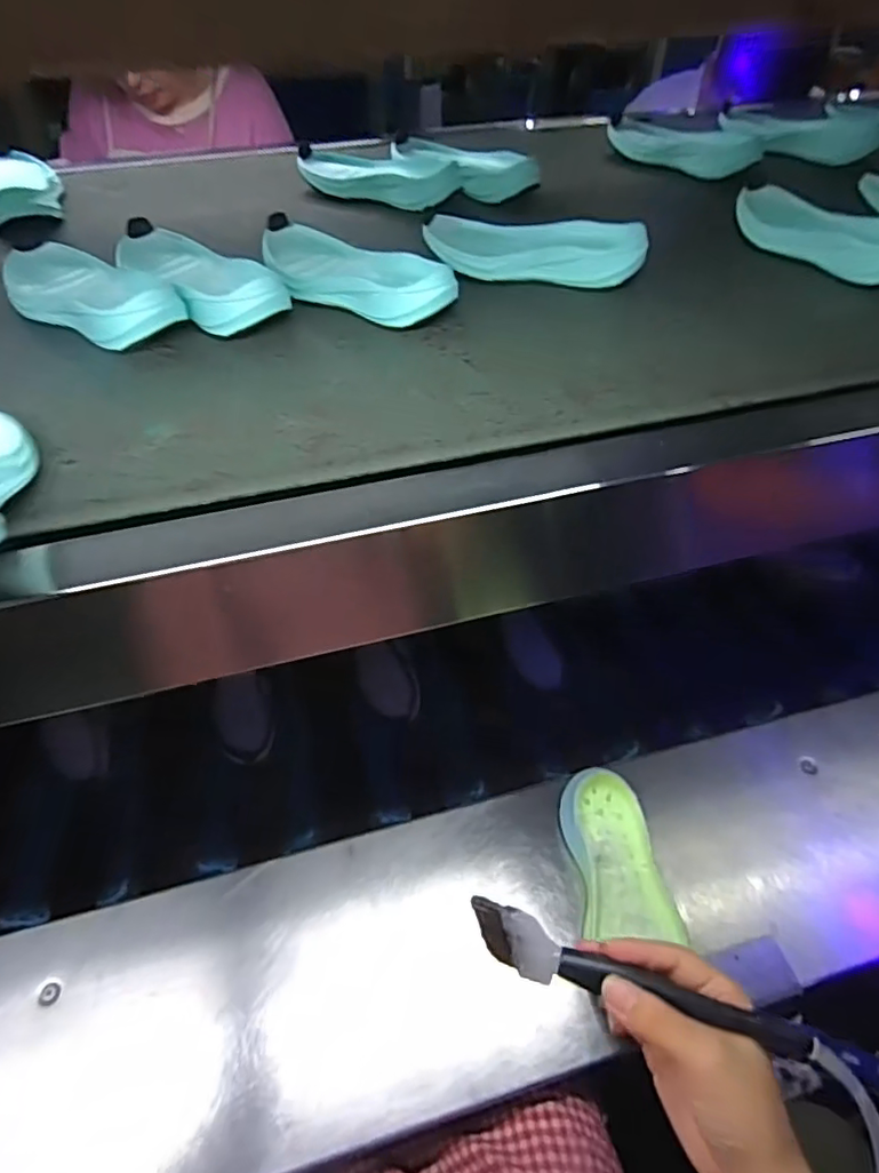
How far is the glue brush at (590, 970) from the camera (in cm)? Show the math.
Edge pixels: (478, 924), (804, 1060)
Actual size across the line of sight ≈ 18.3 cm
Apparent size = sqrt((804 - 478)^2 + (1060 - 924)^2) = 353 px
Focal length ≈ 650 px
Distance from the camera = focal length * actual size / apparent size = 650 * 18.3 / 353 = 33.7 cm
